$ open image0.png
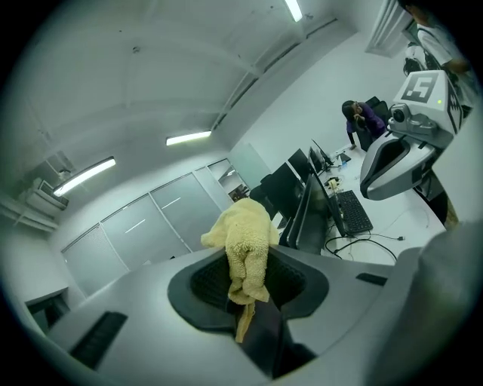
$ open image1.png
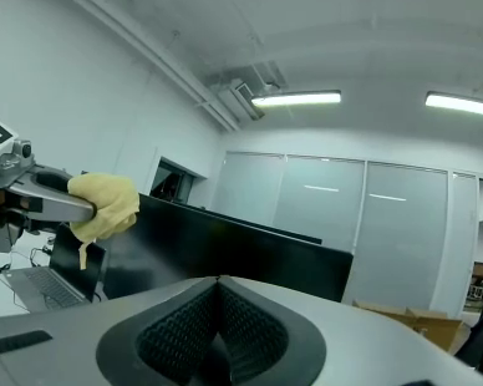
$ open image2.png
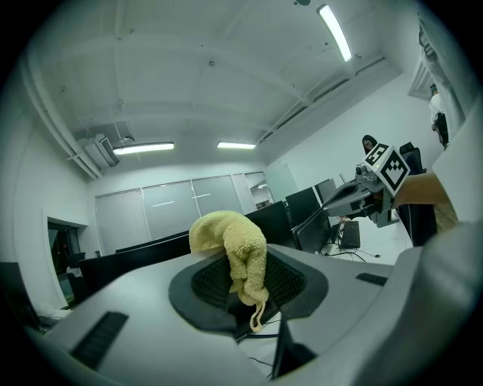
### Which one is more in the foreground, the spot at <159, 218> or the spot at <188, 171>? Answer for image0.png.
The spot at <159, 218>

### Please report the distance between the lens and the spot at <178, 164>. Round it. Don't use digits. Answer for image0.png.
Two hundred seventy-three centimetres

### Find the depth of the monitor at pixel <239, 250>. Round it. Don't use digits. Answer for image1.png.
Twenty-eight centimetres

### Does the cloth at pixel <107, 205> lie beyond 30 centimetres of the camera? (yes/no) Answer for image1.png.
No

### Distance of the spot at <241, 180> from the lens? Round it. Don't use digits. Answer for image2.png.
Three hundred sixty-four centimetres

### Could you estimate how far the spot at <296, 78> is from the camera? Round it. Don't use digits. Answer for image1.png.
Two hundred ninety-one centimetres

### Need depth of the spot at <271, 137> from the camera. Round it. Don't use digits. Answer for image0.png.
Three hundred eight centimetres

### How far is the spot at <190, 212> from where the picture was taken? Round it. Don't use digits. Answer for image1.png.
Thirty-five centimetres

